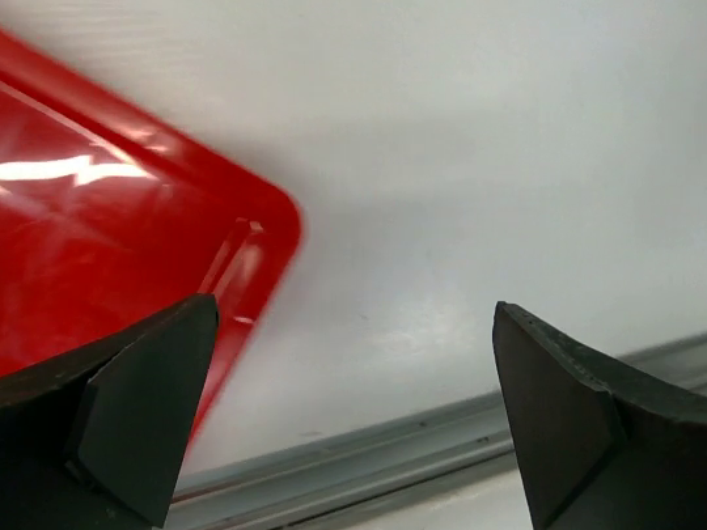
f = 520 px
(1) Estimate the distance that separates pixel (x=418, y=224) and the metal rail located at (x=386, y=457).
Solution: The distance of pixel (x=418, y=224) from the metal rail located at (x=386, y=457) is about 0.162 m.
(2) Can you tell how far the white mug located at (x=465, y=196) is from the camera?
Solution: This image doesn't seem to have a white mug in it.
(3) Estimate, in the real 3D scene, the distance from pixel (x=191, y=198) to pixel (x=515, y=338).
Solution: The real-world distance between pixel (x=191, y=198) and pixel (x=515, y=338) is approximately 0.206 m.
